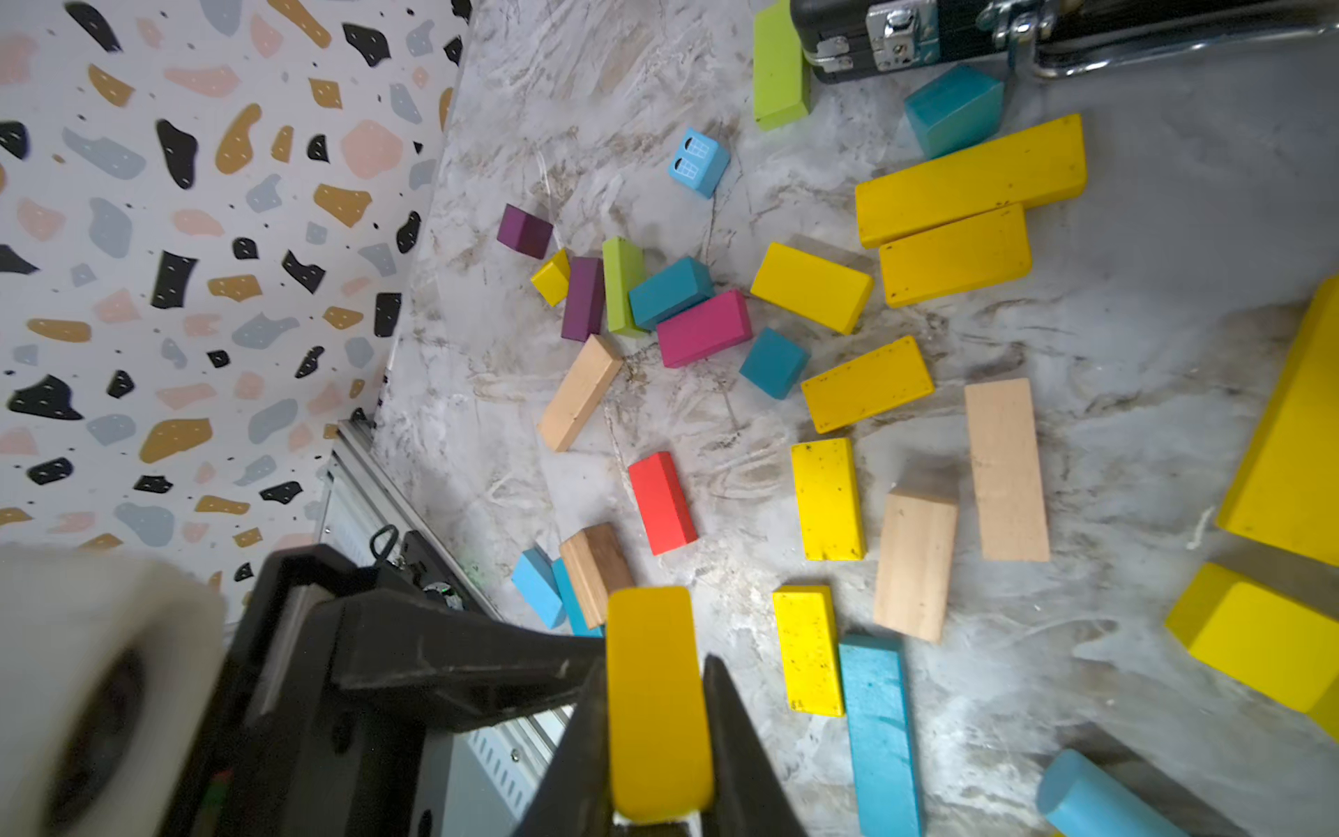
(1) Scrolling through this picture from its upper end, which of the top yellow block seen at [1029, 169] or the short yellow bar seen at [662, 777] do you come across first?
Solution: The top yellow block.
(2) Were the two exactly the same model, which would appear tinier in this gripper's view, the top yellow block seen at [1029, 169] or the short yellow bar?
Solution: The top yellow block.
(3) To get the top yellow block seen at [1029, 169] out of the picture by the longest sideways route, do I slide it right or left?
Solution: Left.
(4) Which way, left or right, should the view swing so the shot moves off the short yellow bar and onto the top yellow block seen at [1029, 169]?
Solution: Right.
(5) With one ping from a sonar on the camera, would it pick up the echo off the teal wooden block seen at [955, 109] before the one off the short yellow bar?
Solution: No.
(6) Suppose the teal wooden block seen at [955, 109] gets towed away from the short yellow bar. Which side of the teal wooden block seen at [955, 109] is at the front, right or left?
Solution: Right.
